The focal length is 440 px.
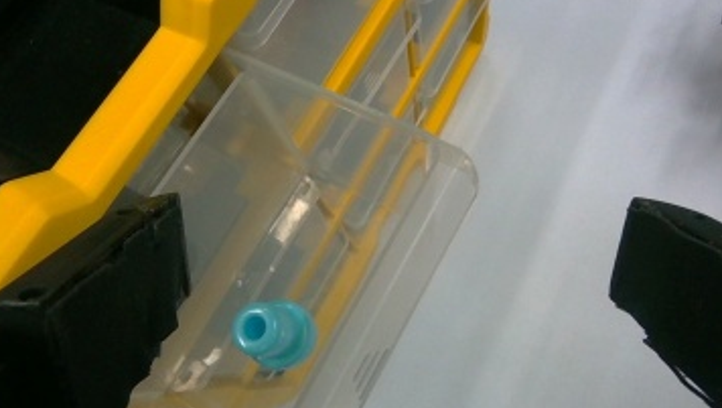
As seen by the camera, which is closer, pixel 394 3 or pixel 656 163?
pixel 394 3

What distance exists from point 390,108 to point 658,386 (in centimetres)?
29.5

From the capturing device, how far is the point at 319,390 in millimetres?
99

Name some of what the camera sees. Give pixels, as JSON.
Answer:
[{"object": "drawer", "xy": [335, 258]}]

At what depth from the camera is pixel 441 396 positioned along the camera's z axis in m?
0.360

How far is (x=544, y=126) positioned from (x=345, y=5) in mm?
288

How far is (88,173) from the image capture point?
0.114m

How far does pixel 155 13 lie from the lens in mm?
126

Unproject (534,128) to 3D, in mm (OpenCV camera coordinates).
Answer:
(168, -73, 427)

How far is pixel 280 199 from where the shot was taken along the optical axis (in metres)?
0.208

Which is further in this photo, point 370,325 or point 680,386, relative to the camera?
point 680,386

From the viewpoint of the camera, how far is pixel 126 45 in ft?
0.418

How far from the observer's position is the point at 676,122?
16.03 inches

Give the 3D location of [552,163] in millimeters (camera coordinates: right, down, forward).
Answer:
(180, -38, 413)

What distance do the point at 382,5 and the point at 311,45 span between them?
0.062m

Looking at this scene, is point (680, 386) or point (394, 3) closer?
point (394, 3)

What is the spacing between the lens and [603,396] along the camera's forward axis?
0.342 meters

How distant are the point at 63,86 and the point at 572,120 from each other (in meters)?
0.418
